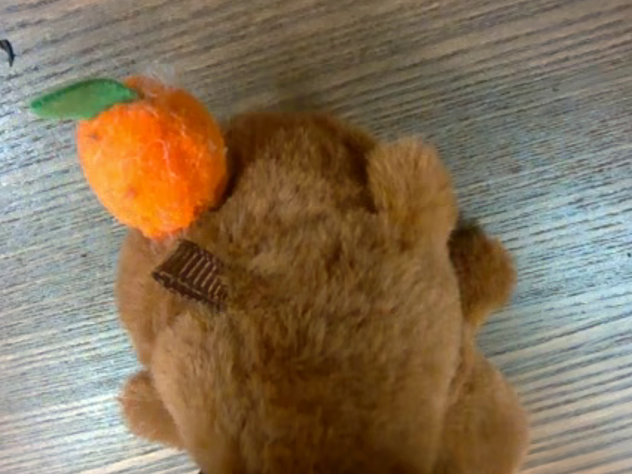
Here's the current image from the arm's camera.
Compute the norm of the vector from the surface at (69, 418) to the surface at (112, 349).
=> 3.1 cm
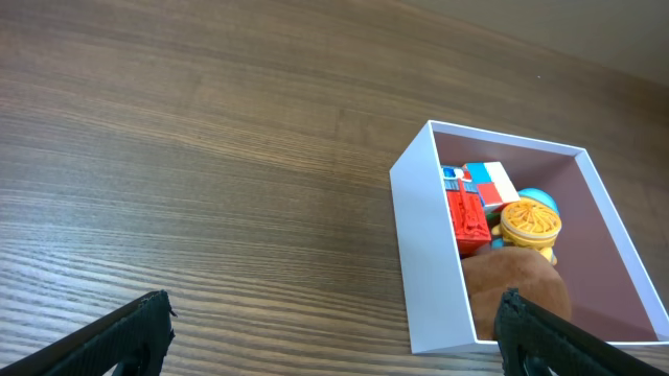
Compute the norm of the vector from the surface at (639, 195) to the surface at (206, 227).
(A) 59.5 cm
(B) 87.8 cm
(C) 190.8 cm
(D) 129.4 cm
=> (A) 59.5 cm
